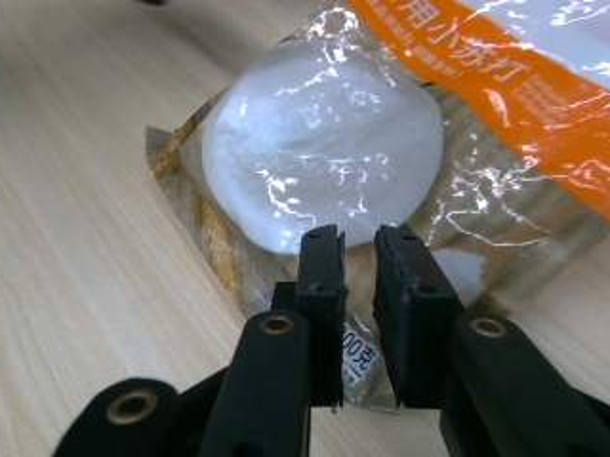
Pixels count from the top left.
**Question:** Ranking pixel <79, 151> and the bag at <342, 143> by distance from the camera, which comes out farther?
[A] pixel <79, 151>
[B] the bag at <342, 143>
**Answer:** [A]

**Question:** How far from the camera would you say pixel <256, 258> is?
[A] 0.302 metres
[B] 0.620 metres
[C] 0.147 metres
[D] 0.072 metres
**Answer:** [C]

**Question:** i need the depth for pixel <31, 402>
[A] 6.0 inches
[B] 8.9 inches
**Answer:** [A]

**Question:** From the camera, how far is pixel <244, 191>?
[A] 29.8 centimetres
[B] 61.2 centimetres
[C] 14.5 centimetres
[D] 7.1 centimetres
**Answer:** [C]

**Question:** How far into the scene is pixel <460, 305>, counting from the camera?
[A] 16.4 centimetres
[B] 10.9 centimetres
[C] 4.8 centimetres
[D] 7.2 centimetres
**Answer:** [D]

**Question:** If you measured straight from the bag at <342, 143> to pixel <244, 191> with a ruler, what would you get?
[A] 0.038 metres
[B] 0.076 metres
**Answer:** [A]

